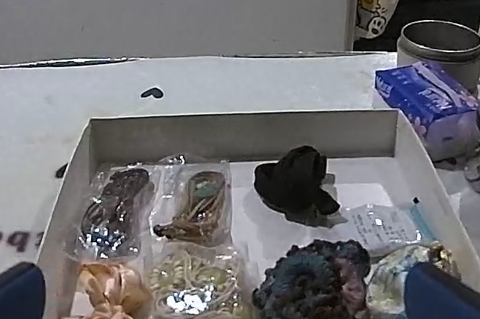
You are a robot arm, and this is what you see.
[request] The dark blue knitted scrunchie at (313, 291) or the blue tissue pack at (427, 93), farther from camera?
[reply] blue tissue pack
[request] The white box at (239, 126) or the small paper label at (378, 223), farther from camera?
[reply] white box
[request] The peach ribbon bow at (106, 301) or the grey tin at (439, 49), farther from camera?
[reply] grey tin
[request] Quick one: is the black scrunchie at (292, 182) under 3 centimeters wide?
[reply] nope
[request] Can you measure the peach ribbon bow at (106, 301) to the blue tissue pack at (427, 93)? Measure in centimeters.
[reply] 38.5
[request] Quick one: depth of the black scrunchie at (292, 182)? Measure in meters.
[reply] 0.490
